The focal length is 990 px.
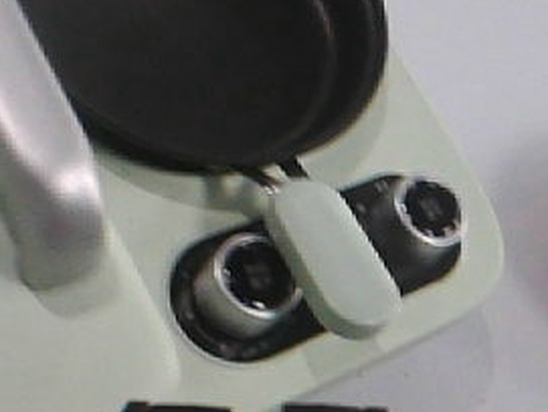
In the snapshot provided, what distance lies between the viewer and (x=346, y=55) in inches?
16.94

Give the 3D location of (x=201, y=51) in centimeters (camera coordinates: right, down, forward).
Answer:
(-3.0, -6.4, 41.3)

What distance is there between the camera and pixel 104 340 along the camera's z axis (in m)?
0.265

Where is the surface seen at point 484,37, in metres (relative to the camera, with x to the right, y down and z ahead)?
(0.119, -0.095, 0.570)

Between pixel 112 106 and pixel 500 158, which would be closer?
pixel 112 106

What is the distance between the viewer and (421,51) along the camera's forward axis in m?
0.544

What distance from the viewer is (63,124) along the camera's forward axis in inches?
9.82

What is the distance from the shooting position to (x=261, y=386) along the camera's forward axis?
1.130ft

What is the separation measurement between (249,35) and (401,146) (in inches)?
3.17

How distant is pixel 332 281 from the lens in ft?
1.075

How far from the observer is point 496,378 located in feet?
1.518

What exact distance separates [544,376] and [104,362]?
10.93 inches

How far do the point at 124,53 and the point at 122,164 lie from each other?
5.5 centimetres

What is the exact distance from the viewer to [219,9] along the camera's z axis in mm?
431

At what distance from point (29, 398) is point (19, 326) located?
1.9 centimetres

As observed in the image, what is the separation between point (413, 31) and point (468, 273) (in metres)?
0.187

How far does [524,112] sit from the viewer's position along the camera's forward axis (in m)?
0.555

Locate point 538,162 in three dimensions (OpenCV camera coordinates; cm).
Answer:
(14.3, -2.3, 54.2)

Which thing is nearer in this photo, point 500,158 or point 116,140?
point 116,140

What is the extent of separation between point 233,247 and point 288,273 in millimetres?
21
